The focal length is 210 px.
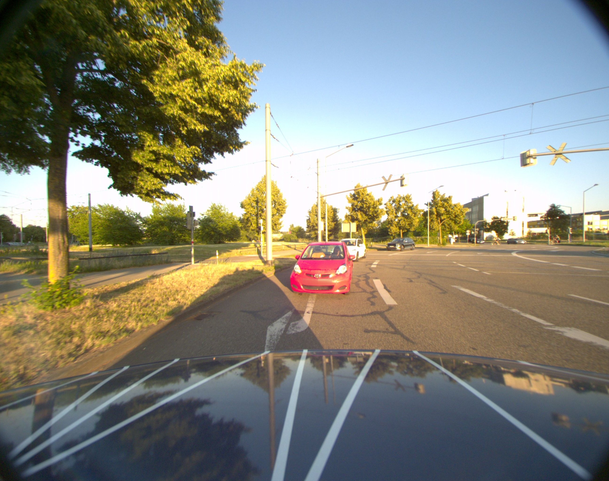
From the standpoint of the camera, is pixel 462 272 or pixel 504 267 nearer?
pixel 462 272

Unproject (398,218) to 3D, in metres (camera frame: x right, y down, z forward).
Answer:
(14.99, -3.99, 34.62)

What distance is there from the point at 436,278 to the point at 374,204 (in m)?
20.9

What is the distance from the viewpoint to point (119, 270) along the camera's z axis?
11649 mm

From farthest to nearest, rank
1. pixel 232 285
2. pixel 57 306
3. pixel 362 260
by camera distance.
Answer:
pixel 362 260 > pixel 232 285 > pixel 57 306

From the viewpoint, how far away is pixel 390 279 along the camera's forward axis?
8.24 metres

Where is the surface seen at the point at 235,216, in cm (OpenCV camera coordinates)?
(-1665, -619, 5082)

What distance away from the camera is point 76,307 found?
171 inches

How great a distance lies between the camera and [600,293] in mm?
5772

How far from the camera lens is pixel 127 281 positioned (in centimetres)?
902

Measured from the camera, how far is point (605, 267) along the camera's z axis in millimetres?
9815

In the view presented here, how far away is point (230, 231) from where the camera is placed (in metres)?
48.9

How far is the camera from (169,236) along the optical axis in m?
44.3

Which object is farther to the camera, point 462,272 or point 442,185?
point 442,185

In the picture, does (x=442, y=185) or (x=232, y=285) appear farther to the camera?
(x=442, y=185)

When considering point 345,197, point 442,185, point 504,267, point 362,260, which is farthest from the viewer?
point 442,185

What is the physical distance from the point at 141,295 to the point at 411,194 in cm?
3751

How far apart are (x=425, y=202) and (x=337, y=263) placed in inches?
1720

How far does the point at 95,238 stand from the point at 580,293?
57.7 metres

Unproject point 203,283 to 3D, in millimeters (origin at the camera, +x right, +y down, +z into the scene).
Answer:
(-3695, 1477, 7714)

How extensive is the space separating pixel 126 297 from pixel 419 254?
2186 centimetres

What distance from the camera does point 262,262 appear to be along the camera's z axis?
15669 mm

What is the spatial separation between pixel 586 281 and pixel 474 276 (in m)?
2.99
